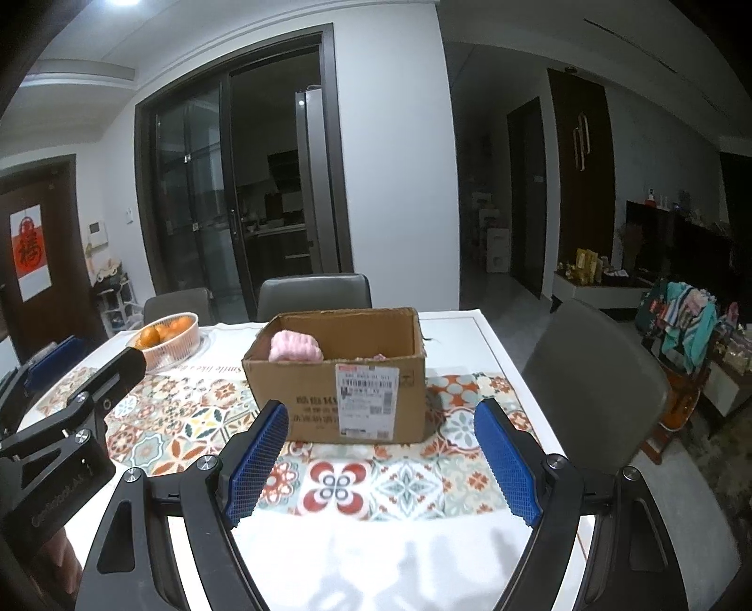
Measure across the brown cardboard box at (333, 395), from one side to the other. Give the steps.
True size ≈ 20.2 cm
Edge pixels: (332, 310), (335, 442)
Apparent size = √((335 - 332)² + (442 - 310)²) = 132 px
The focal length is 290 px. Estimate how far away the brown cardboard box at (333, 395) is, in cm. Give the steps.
Depth = focal length × true size / apparent size = 290 × 20.2 / 132 = 44.4 cm
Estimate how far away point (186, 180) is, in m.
1.454
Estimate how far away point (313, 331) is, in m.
0.468
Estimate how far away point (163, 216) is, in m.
1.560
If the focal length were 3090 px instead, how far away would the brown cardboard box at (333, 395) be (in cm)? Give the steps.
Depth = focal length × true size / apparent size = 3090 × 20.2 / 132 = 472.9 cm
